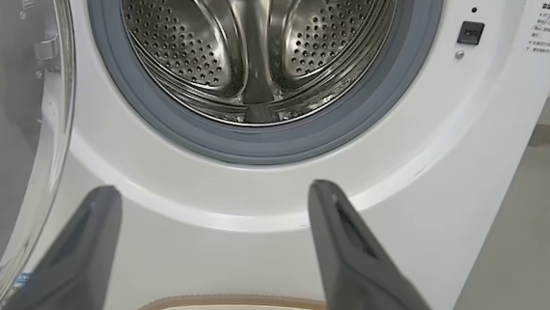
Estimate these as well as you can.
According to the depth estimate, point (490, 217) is 56 cm from the camera.
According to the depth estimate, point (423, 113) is 50 cm from the camera.
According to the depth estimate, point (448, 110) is 50 cm from the camera.
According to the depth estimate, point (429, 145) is 52 cm from the camera.
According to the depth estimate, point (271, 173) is 52 cm from the camera.
